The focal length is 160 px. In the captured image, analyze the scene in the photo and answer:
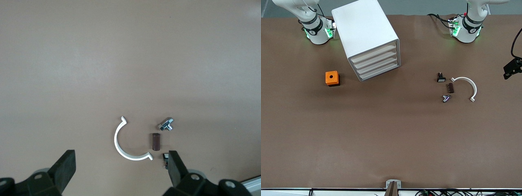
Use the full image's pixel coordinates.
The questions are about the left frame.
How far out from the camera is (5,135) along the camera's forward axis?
619mm

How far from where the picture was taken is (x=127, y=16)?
567 mm

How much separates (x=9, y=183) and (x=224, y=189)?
0.424 feet

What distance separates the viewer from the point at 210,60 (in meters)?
0.578

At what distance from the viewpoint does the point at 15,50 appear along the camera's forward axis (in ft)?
1.917

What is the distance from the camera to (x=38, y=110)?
0.608 meters

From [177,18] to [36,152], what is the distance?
744 millimetres

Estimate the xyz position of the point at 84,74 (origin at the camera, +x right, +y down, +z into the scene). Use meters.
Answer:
(-0.178, -0.094, 0.590)

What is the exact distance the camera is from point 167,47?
576 millimetres

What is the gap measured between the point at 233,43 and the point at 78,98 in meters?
0.608

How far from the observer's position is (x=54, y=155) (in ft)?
2.052

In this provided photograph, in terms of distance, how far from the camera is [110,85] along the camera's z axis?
59.4cm

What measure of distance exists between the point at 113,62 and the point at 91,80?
0.354 ft

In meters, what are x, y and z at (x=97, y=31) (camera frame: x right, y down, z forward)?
(-0.126, -0.247, 0.574)

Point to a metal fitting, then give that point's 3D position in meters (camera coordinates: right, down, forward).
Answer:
[167, 124], at (0.132, 0.091, 0.587)

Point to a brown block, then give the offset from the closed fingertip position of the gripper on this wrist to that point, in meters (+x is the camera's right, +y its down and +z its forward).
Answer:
[155, 141], offset (0.100, 0.093, 0.431)

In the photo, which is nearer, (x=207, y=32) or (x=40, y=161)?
(x=207, y=32)

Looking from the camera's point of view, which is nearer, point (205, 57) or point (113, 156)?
point (205, 57)

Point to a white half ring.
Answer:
[120,147]

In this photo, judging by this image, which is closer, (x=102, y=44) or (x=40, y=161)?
(x=102, y=44)
